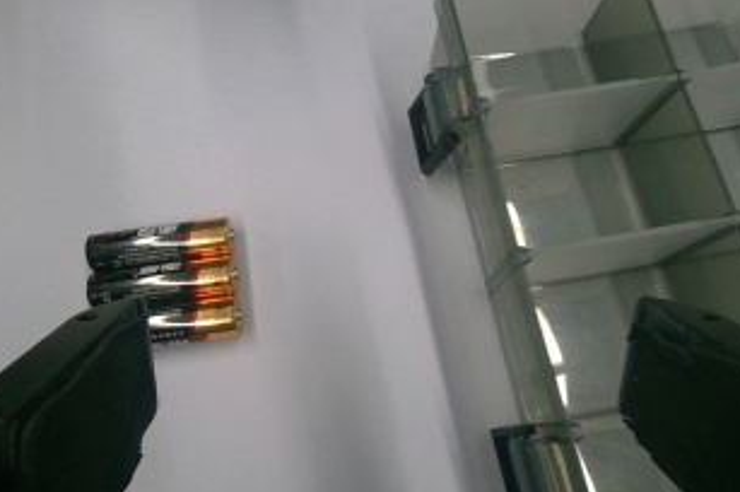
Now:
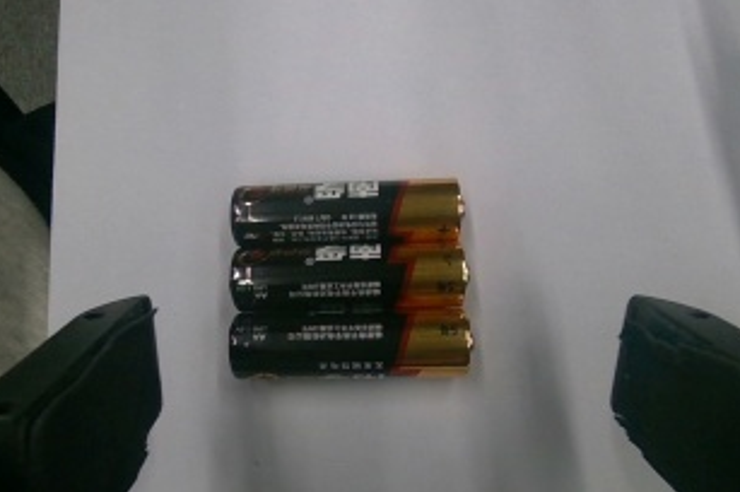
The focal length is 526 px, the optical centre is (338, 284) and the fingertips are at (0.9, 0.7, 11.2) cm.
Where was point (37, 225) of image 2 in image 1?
out of view
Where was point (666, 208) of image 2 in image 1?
[364, 223]
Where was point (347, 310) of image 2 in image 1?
[161, 303]
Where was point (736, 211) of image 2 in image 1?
[405, 220]
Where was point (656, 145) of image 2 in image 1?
[358, 184]
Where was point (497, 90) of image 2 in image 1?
[260, 159]
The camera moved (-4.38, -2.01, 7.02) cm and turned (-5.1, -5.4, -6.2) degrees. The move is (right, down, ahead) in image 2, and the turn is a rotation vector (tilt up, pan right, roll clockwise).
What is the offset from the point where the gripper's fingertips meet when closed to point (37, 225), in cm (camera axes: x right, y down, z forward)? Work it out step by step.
Match in image 1: out of view, so can't triangulate
Estimated depth ~ 20.0 cm
Right of the camera ~ -11.6 cm
Down from the camera ~ -2.3 cm
From the fingertips = (right, down, depth) - fingertips = (-11.6, -2.3, 20.0) - (0.9, 0.7, 11.2) = (-12.5, -3.0, 8.8) cm
Between the fingers? no
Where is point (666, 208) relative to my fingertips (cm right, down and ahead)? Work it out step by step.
Match in image 1: (364, 223)
Lens distortion: small
Corrected for the turn = (364, 223) rotated by (5.1, 5.4, 6.2) degrees = (424, 180)
Shift in x = 424 - 666 = -242 px
Pixels from centre = 424 - 338 = 86 px
Depth = (focal length * move right - pixels from centre * move ahead) / shift = (526 * (-4.38) - 86 * 7.02) / (-242) = (-2303.88 - 603.72) / (-242) = -2907.6 / (-242) = 12.0 cm
Right of the camera = (x - centre x) * depth / focal length = (666 - 338) * 12.0 / 526 = 7.5 cm
Down from the camera = (y - centre y) * depth / focal length = (208 - 284) * 12.0 / 526 = -1.7 cm
From the fingertips = (right, down, depth) - fingertips = (7.5, -1.7, 12.0) - (0.9, 0.7, 11.2) = (6.6, -2.4, 0.8) cm
Between the fingers? no
